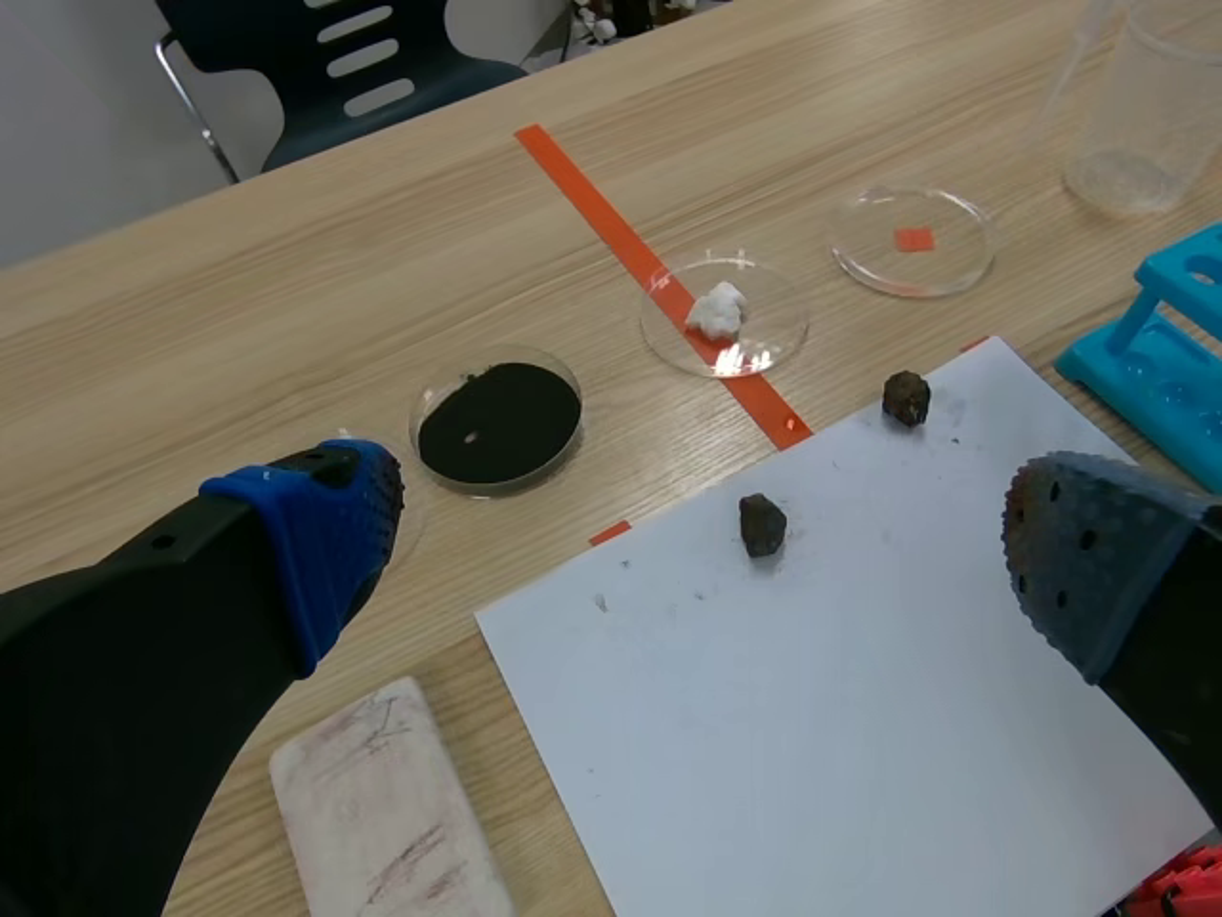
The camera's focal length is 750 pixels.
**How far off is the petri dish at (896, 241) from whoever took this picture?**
43.8 cm.

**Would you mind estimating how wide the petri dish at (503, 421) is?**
9.1 cm.

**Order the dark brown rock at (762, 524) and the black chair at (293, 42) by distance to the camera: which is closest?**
The dark brown rock.

